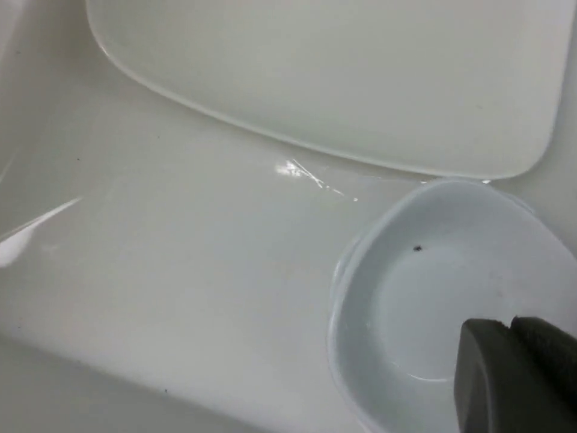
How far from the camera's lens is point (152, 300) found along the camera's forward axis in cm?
25.6

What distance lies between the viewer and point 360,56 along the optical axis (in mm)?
283

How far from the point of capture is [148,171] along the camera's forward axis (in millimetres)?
256

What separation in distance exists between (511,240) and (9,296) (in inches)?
9.99

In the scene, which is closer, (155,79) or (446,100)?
(155,79)

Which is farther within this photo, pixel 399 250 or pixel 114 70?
pixel 399 250

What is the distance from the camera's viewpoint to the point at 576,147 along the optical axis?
1.025 feet

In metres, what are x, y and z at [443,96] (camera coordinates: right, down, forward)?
(0.084, -0.065, 0.294)

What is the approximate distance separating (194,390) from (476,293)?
6.26 inches

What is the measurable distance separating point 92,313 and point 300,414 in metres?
0.114

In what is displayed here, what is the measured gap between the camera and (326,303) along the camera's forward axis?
0.278m

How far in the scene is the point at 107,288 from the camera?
0.250 meters

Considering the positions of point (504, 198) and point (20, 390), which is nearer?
point (20, 390)

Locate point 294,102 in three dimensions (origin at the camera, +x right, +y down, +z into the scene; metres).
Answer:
(0.003, -0.057, 0.274)

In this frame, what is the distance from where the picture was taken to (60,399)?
242mm

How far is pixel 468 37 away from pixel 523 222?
10.5 cm

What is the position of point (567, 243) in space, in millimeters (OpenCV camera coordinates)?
(161, 15, 312)

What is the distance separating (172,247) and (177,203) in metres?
0.021

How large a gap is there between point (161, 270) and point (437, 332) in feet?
0.492

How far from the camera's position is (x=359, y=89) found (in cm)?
28.3

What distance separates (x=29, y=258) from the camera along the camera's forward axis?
0.794 ft
